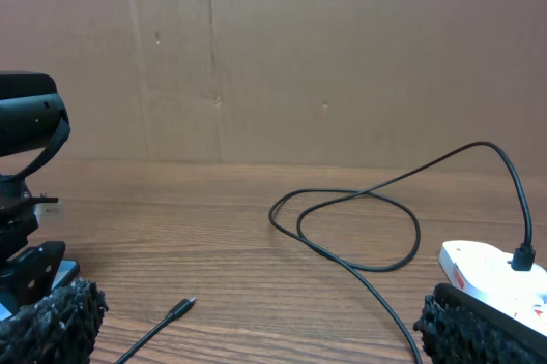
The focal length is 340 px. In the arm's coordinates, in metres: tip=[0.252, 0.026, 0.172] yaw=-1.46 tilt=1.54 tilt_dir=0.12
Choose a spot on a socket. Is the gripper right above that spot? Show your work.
Socket: at (494, 270)
Spot straight below the gripper: below the picture
Gap right in the picture ≈ 0.207 m
Gap up in the picture ≈ 0.171 m
Picture right, in the arm's axes = (cos(yaw), sin(yaw)) = (cos(-1.46), sin(-1.46)) = (0.111, -0.994)
Picture up, in the arm's axes = (-sin(yaw), cos(yaw)) = (0.994, 0.111)
Move = gap right * picture right + gap up * picture up = 0.207 * (0.111, -0.994) + 0.171 * (0.994, 0.111) = (0.193, -0.187) m
New position = tip + move = (0.252, 0.026) + (0.193, -0.187) = (0.445, -0.161) m
Distance to move = sqrt(0.193^2 + (-0.187)^2) = 0.269 m
Lined up (within 0.02 m)? 0.269 >= 0.02, so no
